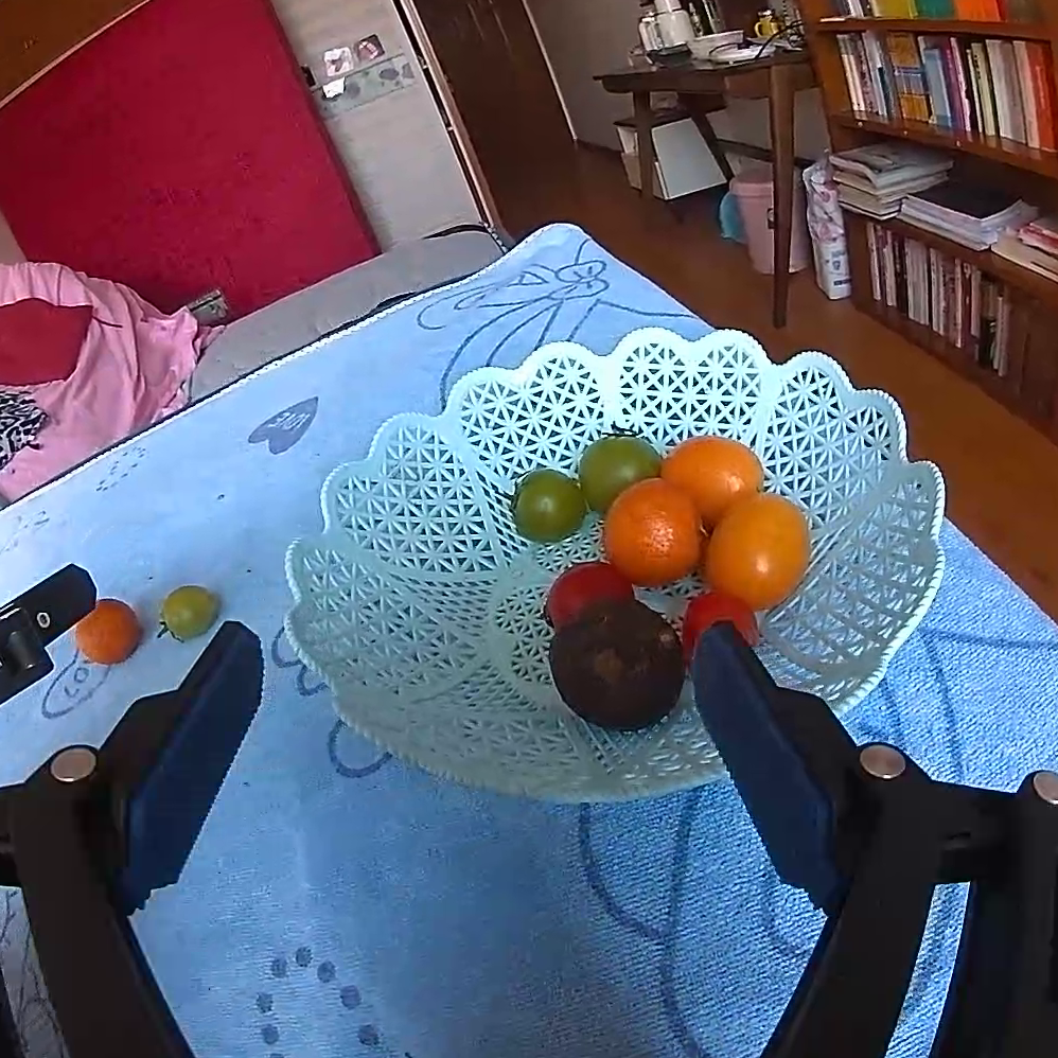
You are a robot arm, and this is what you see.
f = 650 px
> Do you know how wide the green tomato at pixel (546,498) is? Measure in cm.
~2.9 centimetres
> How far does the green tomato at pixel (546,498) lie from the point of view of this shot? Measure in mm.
~258 millimetres
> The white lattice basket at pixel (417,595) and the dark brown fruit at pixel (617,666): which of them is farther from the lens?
the white lattice basket
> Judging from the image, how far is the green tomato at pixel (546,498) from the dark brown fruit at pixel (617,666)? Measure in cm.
~9.2 centimetres
